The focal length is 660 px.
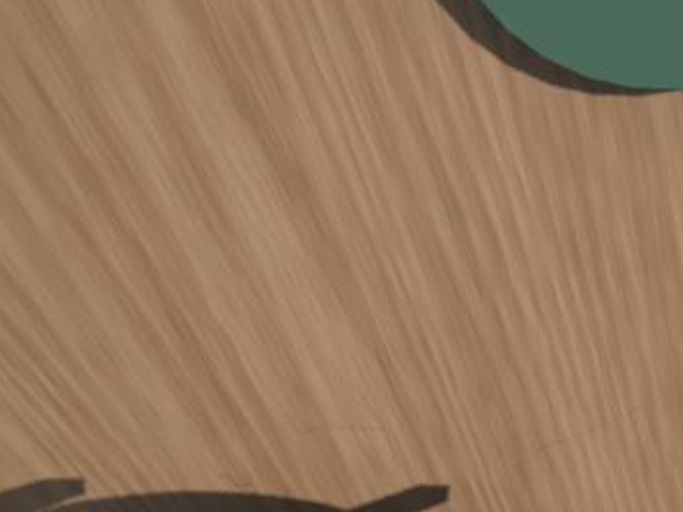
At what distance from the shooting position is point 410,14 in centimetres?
11.2

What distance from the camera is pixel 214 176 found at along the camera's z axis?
11.9cm

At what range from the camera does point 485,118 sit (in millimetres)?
119

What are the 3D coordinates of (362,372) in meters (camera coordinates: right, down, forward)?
(0.004, 0.025, 0.136)

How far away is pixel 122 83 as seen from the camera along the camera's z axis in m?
0.113

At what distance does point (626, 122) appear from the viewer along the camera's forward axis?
0.120 metres

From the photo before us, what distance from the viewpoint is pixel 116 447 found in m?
0.140

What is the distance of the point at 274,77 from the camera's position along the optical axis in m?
0.114

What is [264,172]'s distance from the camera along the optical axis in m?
0.120

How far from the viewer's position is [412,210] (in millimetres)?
124
